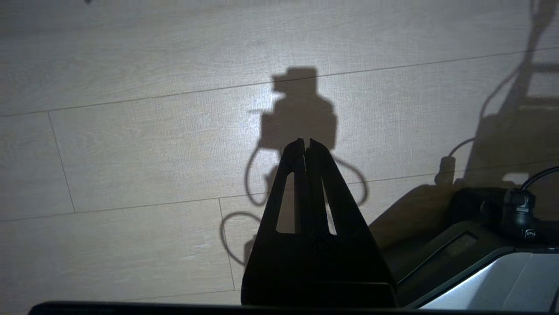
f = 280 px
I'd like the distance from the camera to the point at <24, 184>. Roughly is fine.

556 mm

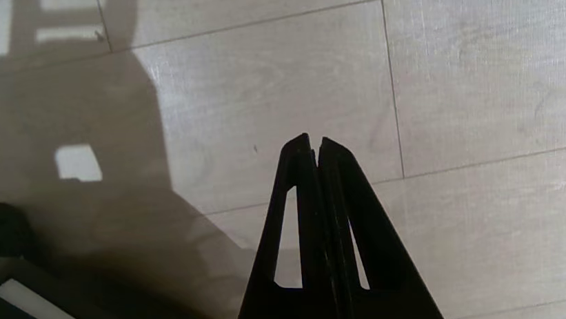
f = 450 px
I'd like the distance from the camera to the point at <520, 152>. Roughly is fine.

501 mm

